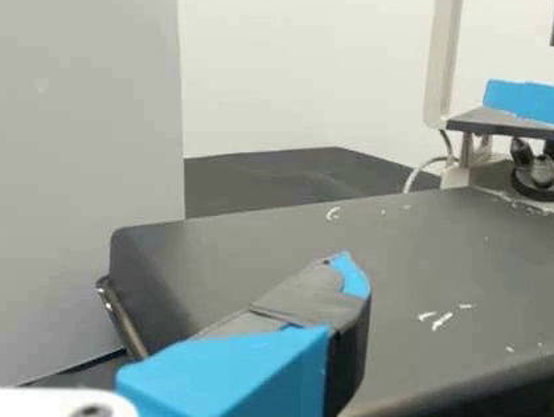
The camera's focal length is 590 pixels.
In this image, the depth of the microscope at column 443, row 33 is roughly 28.0 in.
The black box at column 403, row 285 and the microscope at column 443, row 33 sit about 17.6 in from each other.
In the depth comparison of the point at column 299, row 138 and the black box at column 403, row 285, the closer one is the black box at column 403, row 285.
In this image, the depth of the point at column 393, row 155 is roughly 53.8 in.
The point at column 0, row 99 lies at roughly 16.4 in from the camera.
